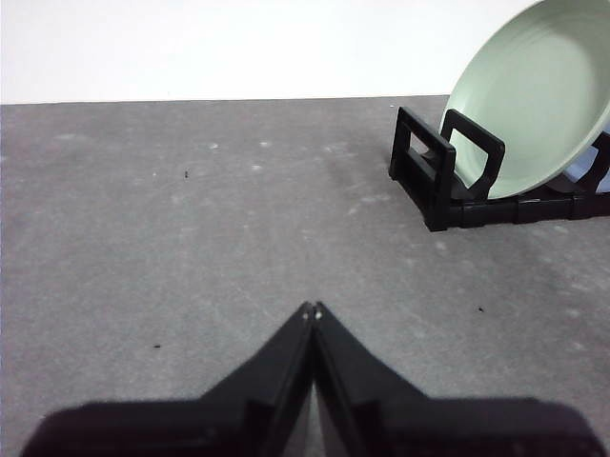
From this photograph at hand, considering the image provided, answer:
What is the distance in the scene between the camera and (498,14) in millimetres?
694

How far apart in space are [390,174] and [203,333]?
11.28 inches

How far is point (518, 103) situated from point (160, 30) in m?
0.49

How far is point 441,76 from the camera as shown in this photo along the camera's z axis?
0.73 meters

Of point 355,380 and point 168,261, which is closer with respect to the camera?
point 355,380

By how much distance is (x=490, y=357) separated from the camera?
0.27m

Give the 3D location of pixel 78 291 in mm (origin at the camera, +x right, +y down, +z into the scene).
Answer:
(-164, 44, 305)

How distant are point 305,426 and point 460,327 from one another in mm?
190

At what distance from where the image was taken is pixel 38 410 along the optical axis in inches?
8.98

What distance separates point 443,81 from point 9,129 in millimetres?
649

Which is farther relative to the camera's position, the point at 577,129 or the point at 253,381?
the point at 577,129

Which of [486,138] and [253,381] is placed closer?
[253,381]

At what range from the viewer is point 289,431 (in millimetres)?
90

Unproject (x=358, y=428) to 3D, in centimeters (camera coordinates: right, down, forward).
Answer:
(0.7, 3.2, 7.0)

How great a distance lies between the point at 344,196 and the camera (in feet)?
1.44

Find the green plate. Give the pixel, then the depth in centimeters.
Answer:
(535, 106), 40.1 centimeters

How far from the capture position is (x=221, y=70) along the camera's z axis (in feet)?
2.19

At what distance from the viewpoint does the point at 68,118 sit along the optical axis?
23.33 inches
